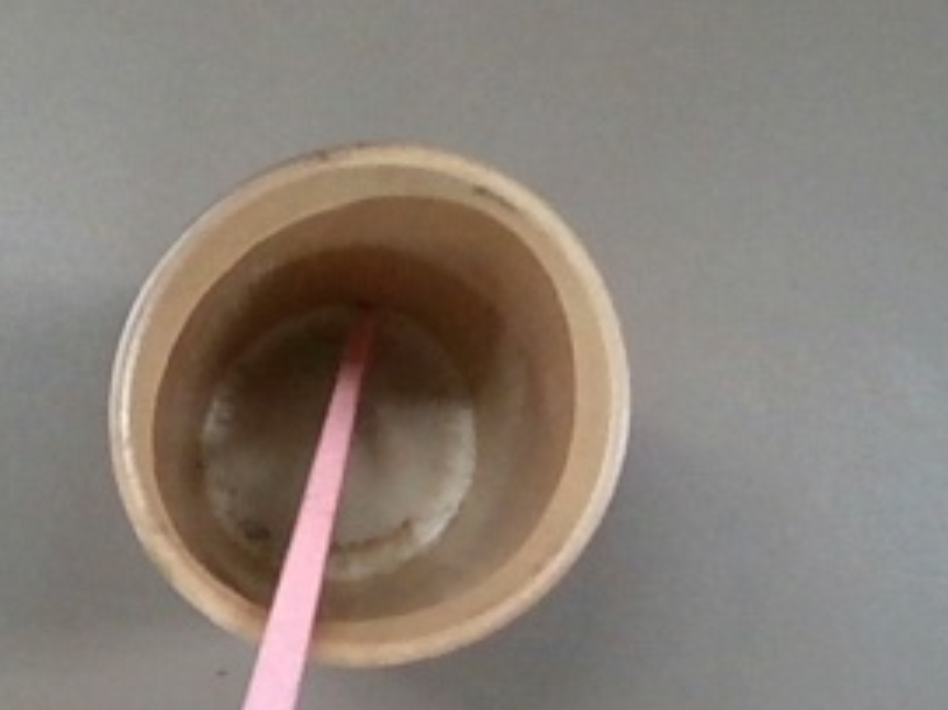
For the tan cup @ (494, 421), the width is 3.1 in.
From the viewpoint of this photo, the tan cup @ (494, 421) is 12.0 in away.
